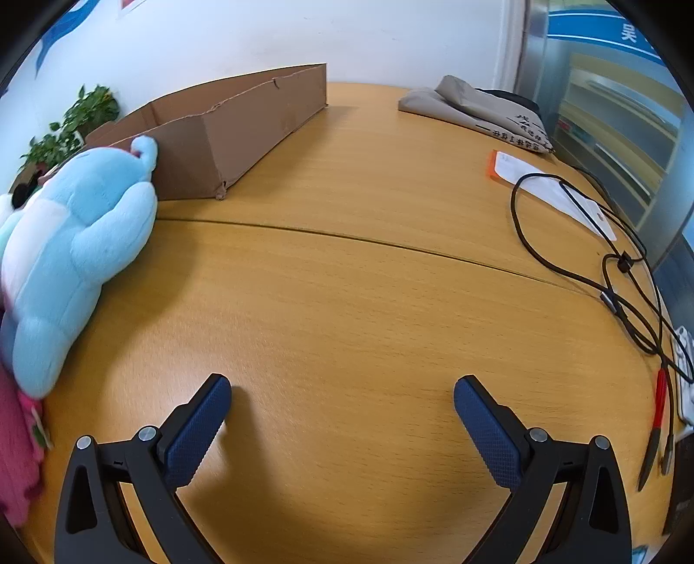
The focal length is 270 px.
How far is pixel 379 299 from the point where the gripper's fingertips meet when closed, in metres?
0.041

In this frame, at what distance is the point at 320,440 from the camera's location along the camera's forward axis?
0.312 feet

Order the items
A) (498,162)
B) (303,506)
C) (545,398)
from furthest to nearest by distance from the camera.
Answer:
(498,162), (545,398), (303,506)

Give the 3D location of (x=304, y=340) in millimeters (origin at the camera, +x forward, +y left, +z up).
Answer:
(123, 19, -20)

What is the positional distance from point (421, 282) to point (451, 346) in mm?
41

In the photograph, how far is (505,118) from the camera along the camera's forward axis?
0.327 meters

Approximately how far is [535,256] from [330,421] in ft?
0.586

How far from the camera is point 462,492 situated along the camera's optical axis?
80 millimetres

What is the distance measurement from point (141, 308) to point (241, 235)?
0.279 feet

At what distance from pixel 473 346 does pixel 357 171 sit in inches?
7.17

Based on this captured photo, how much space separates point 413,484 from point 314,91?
1.500 feet

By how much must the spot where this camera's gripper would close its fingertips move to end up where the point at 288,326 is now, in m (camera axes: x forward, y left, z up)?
(-0.002, 0.028, 0.023)

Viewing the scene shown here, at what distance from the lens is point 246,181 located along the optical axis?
0.217 m

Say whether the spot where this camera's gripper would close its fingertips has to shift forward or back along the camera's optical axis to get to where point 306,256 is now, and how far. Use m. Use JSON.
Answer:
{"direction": "forward", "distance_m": 0.027}

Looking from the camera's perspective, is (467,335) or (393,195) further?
(393,195)

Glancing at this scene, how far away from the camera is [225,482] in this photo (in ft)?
0.270

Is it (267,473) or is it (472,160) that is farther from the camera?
(472,160)

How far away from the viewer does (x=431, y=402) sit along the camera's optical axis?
10.4cm

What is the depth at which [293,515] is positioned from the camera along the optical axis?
0.251 feet

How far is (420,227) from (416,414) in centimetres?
12.2

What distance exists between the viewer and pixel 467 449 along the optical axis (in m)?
0.091

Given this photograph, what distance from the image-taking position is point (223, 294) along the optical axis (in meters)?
0.139

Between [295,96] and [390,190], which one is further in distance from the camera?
[295,96]

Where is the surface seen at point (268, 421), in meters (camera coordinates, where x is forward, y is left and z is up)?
(0.099, 0.032, -0.051)

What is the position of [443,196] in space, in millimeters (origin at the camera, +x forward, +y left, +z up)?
(200, -84, 86)

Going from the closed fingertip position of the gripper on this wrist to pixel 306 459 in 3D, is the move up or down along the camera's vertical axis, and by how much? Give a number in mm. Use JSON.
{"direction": "down", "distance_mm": 27}

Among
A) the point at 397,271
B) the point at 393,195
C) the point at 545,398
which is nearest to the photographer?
the point at 545,398
